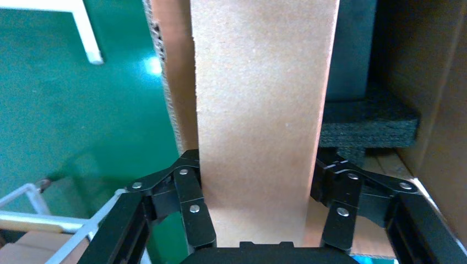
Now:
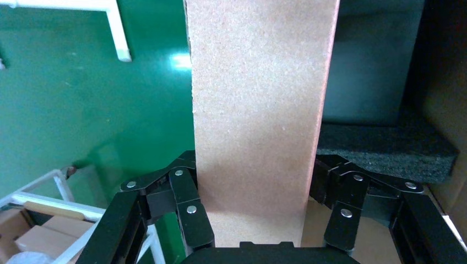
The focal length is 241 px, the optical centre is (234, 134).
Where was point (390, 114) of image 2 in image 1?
[358, 88]
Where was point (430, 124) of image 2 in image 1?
[395, 94]
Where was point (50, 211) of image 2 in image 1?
[24, 227]
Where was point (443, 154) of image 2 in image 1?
[407, 118]
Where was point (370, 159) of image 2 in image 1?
[342, 129]
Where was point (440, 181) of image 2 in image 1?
[407, 144]
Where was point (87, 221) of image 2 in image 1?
[65, 233]
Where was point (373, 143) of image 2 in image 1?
[344, 115]
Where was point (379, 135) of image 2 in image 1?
[349, 108]
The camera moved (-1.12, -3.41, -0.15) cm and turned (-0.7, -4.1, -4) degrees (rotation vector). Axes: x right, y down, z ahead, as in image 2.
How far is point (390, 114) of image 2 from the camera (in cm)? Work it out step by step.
Same point in image 1: (358, 88)
Lens distortion: small
Without the rotation = (358, 88) rotated by (0.7, 4.1, 4) degrees = (384, 93)
Shift in y = 93 − 114 = -21 px
Pixels from centre = 93 − 134 = -41 px
Depth = (focal length × move down − pixels from centre × move ahead) ÷ shift = (241 × (-3.41) − (-41) × (-0.15)) ÷ (-21) = (-821.81 − 6.15) ÷ (-21) = -827.96 ÷ (-21) = 39.4 cm
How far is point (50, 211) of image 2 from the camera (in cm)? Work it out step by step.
Same point in image 1: (24, 227)
Lens distortion: small
Without the rotation = (24, 227) rotated by (0.7, 4.1, 4) degrees = (48, 205)
Shift in y = 205 − 211 = -6 px, too small to triangulate
Depth by eye ≈ 135.9 cm
